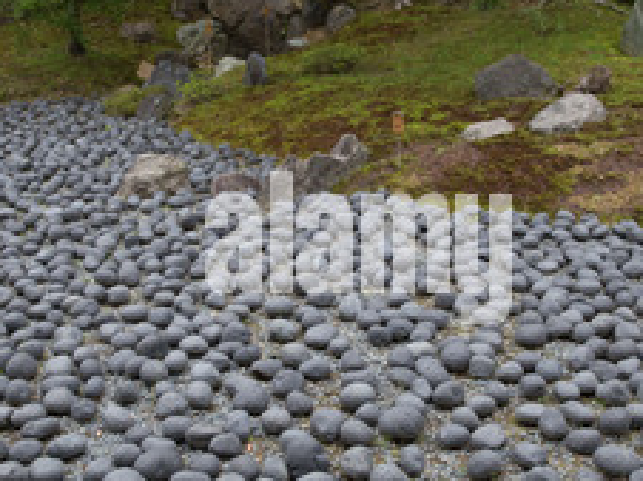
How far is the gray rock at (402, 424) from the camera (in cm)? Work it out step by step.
Edges: (378, 424), (424, 424)
Physical span ≈ 19.8 cm
Span in the image = 424 - 378 = 46 px
Focal length ≈ 750 px
Distance from the camera = focal length * physical span / span in the image = 750 * 19.8 / 46 = 322.8 cm
